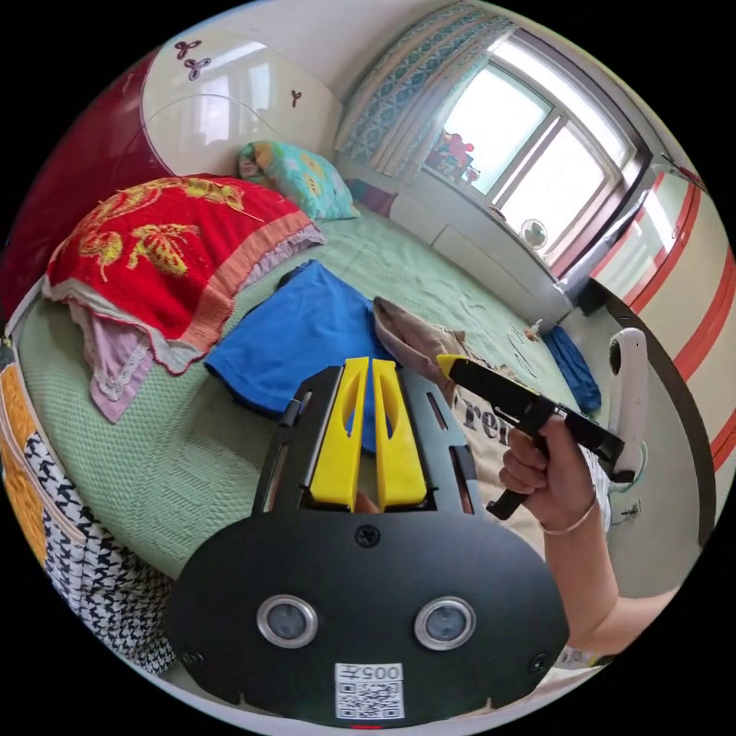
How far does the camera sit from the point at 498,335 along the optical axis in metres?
1.282

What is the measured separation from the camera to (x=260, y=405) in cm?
29.4

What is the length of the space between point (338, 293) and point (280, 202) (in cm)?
49.2

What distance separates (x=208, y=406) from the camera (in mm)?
309

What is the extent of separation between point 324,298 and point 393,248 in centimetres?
103.8

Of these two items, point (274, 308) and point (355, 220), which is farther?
point (355, 220)

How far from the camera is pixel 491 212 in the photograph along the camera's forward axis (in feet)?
5.364

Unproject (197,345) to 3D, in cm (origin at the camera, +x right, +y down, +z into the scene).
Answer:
(-34.9, -6.0, 34.4)

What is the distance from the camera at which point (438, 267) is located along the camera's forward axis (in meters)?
1.547

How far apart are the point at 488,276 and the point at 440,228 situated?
764 millimetres

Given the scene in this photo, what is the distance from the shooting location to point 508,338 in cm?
138.1

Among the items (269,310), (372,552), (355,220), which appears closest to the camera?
(372,552)

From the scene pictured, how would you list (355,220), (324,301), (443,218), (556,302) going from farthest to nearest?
1. (556,302)
2. (443,218)
3. (355,220)
4. (324,301)

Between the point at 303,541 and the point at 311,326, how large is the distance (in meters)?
0.419

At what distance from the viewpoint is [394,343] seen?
519mm

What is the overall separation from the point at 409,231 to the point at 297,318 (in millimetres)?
2108

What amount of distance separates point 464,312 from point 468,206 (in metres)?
1.489

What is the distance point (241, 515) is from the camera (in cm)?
24.4

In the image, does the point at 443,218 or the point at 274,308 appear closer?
the point at 274,308

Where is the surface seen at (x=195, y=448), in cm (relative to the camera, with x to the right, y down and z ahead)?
(-28.0, 11.6, 26.1)

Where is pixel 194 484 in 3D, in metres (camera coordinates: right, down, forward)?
(-0.268, 0.165, 0.232)

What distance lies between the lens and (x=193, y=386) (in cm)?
30.9

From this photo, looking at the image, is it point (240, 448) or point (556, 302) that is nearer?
point (240, 448)
